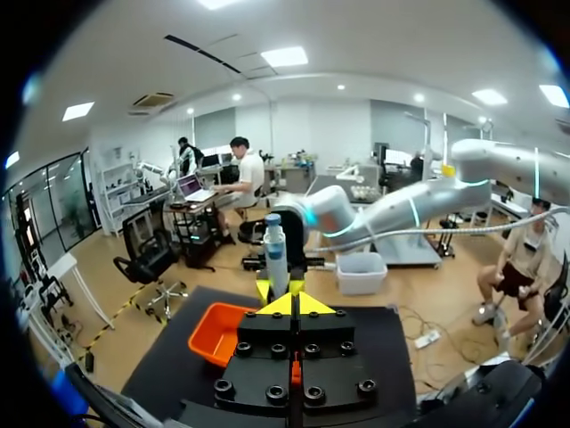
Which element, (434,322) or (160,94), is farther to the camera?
(160,94)

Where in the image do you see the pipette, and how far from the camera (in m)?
[274, 259], 0.214 m

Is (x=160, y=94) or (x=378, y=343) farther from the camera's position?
(x=160, y=94)

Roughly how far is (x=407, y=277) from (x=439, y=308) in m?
0.51

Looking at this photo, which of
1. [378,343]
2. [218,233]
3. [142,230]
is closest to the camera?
[378,343]

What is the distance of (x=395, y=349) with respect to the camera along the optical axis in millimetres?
353

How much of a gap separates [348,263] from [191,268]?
5.610 ft

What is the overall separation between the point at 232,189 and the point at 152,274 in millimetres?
1319

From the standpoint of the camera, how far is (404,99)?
3278 mm

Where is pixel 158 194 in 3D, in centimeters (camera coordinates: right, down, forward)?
(-210.9, -43.7, 236.2)

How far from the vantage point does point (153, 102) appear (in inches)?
96.35

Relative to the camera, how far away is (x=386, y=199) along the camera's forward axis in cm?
41.5

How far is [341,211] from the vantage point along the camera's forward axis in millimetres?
427

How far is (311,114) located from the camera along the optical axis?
429.7cm

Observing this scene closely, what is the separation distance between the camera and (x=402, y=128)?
13.195ft

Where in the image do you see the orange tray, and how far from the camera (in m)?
[223, 333], 0.435 m

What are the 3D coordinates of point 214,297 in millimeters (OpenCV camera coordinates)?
(-269, 250, 562)

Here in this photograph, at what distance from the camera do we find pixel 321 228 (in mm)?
463

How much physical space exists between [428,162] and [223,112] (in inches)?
209.47
